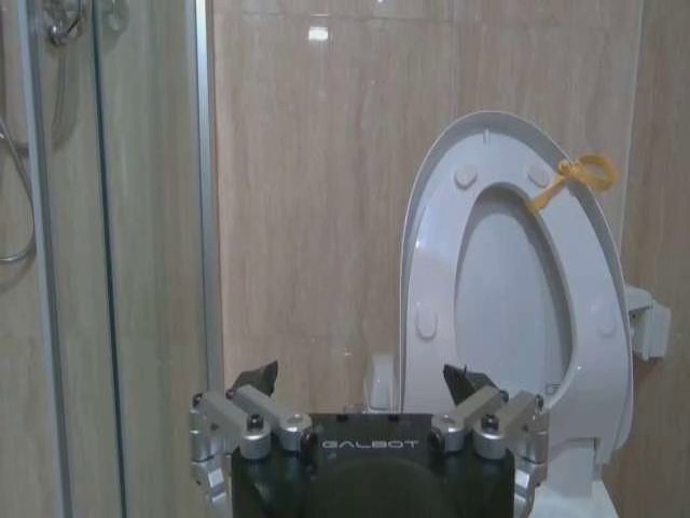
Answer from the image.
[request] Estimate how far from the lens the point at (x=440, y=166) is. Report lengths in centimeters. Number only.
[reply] 61
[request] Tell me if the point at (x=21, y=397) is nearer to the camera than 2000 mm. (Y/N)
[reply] Y
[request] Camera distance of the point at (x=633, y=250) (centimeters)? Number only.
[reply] 88
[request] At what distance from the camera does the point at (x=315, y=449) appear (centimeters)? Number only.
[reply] 15
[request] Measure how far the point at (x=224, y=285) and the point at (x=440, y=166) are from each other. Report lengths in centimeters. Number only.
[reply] 58
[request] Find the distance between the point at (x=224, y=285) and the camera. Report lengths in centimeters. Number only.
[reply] 89
